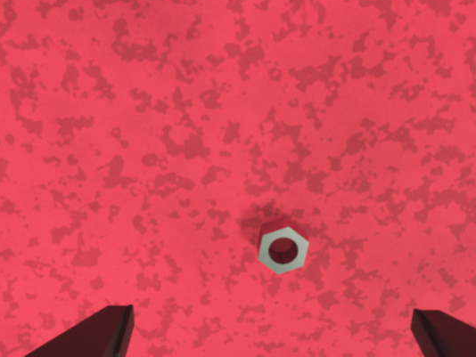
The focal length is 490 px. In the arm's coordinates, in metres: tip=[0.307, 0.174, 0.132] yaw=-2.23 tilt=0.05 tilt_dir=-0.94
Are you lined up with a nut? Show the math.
Nut: at (286, 256)
Going straight down, the gripper lands at: (255, 200)
Error right in the image: about 0.012 m
Error up in the image: about -0.020 m
Image right, in the arm's axes = (cos(yaw), sin(yaw)) = (cos(-2.23), sin(-2.23)) = (-0.612, -0.790)
Image up, in the arm's axes = (-sin(yaw), cos(yaw)) = (0.790, -0.612)
Move = error right * image right + error up * image up = 0.012 * (-0.612, -0.790) + (-0.020) * (0.790, -0.612) = (-0.023, 0.003) m
Goal = tip + move = (0.307, 0.174) + (-0.023, 0.003) = (0.284, 0.177) m
Distance to move = sqrt((-0.023)^2 + 0.003^2) = 0.023 m
Lined up (within 0.02 m)? 0.023 >= 0.02, so no
